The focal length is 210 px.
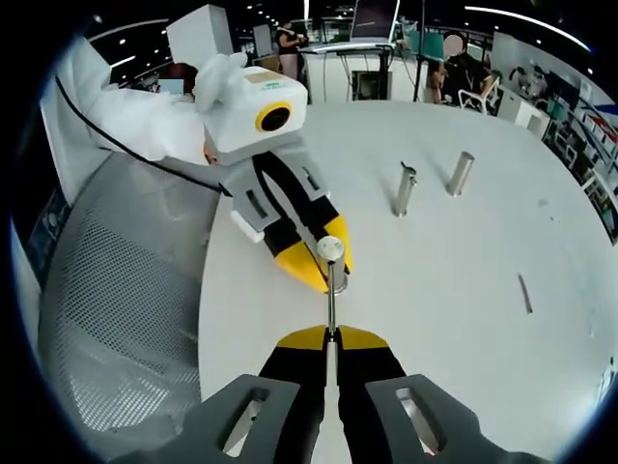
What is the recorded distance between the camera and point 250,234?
0.15m

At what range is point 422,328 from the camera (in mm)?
155

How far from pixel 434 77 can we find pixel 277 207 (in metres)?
2.48

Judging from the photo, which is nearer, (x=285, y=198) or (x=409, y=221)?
(x=409, y=221)

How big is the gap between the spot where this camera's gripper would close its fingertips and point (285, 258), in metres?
0.06

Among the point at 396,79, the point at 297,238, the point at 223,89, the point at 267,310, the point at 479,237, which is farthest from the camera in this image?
the point at 396,79

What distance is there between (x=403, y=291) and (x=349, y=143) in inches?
10.41

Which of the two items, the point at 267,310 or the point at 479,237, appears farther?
the point at 479,237

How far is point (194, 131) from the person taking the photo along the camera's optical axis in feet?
0.49

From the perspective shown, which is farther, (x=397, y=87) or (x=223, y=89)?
(x=397, y=87)

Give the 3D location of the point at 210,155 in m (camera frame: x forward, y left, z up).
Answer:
(0.157, 0.102, 0.075)

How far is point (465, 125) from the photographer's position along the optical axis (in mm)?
394

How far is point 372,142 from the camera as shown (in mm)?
328

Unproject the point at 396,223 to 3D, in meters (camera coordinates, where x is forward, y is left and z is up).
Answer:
(0.224, -0.085, 0.014)

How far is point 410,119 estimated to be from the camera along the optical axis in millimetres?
391

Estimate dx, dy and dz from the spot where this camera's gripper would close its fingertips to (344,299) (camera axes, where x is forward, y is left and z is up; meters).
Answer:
(0.054, -0.017, 0.005)

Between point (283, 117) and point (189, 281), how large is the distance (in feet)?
0.76

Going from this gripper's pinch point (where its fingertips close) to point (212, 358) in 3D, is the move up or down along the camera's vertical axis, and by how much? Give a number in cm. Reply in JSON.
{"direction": "down", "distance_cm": 5.5}

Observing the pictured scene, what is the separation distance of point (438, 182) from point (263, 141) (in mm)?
250

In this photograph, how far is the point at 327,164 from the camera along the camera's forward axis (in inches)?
11.67

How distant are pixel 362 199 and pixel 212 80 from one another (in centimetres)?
20.8

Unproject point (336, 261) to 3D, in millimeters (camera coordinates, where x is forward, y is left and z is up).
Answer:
(133, -10, -16)

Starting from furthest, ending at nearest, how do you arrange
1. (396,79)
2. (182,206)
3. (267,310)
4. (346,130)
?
(396,79)
(346,130)
(182,206)
(267,310)

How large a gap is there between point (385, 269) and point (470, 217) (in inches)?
5.86

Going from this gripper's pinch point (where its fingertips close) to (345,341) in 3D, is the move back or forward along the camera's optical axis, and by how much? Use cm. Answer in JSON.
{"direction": "back", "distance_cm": 3.4}

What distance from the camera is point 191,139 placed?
153 mm

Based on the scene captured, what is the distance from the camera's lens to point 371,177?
10.75 inches
